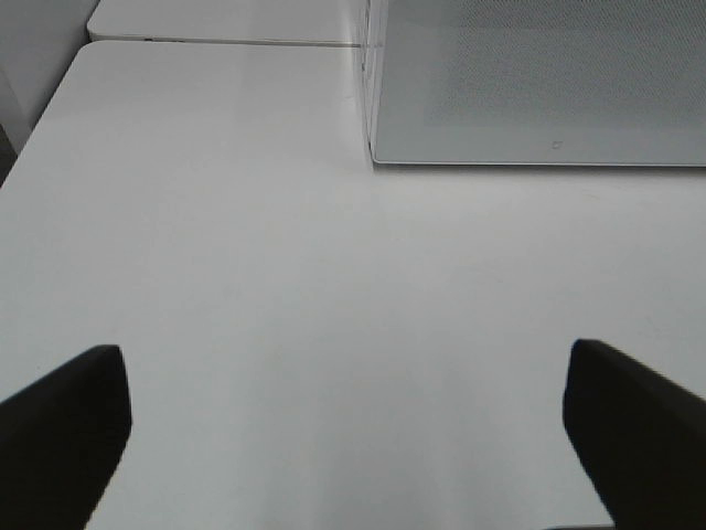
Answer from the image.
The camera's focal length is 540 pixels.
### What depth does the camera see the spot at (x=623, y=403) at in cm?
10.0

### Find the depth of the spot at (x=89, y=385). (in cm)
10.2

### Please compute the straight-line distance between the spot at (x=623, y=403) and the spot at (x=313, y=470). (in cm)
28.1

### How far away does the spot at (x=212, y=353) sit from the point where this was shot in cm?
40.0

